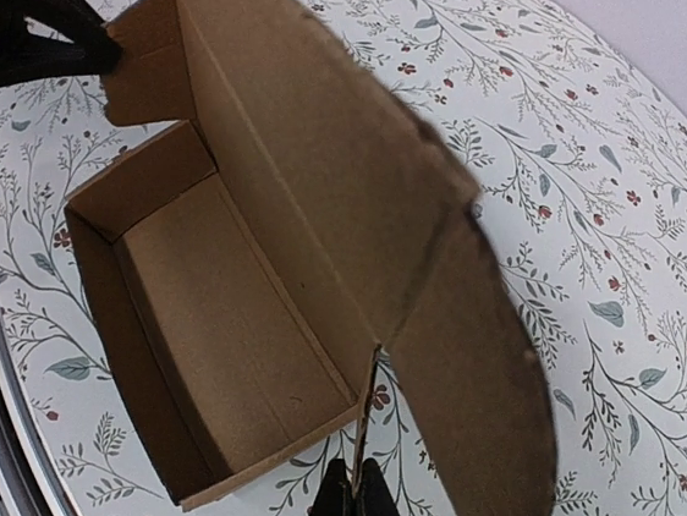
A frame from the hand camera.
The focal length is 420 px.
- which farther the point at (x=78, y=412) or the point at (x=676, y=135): The point at (x=676, y=135)
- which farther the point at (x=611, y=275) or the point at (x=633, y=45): The point at (x=633, y=45)
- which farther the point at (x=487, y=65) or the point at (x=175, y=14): The point at (x=487, y=65)
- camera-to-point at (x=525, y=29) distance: 40.7 cm
